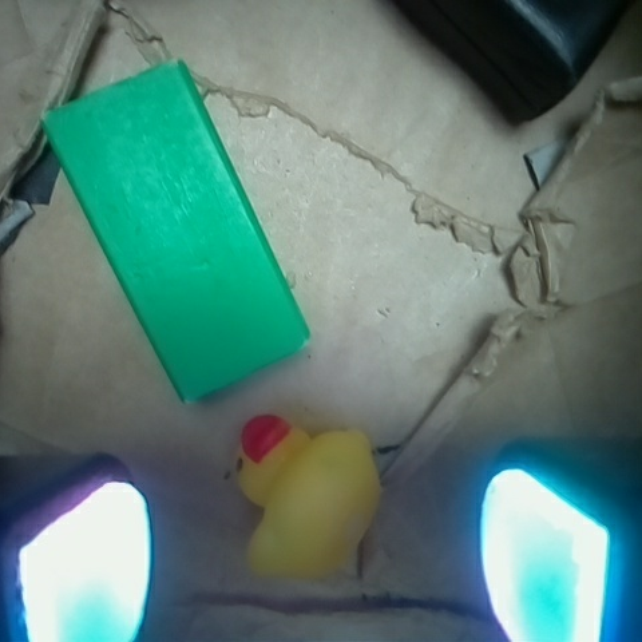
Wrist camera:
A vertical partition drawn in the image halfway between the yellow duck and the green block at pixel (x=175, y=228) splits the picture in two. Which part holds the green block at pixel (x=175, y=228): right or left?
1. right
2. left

2

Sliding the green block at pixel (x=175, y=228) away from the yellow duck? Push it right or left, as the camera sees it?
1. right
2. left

2

